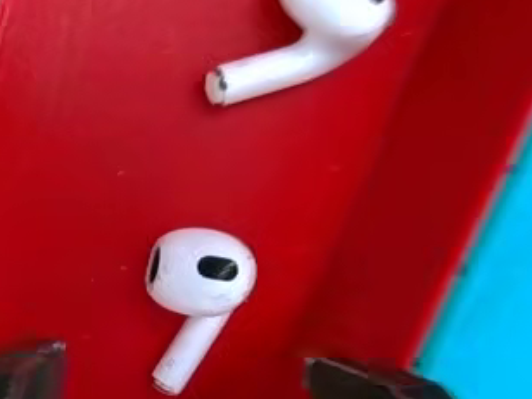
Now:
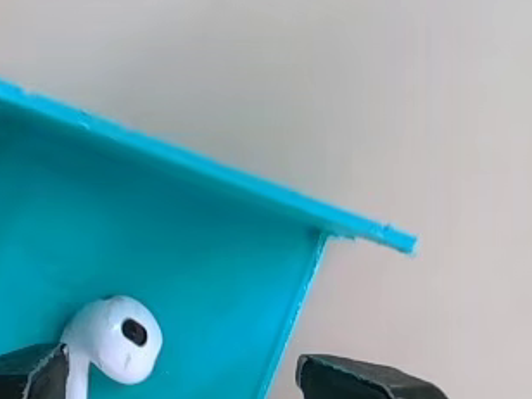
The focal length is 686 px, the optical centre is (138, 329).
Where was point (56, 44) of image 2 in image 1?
out of view
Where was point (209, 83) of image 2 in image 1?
out of view
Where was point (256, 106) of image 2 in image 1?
out of view
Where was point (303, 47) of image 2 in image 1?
out of view
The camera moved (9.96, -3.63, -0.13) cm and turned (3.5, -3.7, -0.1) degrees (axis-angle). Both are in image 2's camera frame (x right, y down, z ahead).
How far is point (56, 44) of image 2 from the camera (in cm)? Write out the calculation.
Match in image 1: out of view, so can't triangulate
Depth by eye ≈ 11.8 cm
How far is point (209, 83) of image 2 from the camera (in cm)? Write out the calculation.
Match in image 1: out of view, so can't triangulate
Depth by eye ≈ 12.5 cm
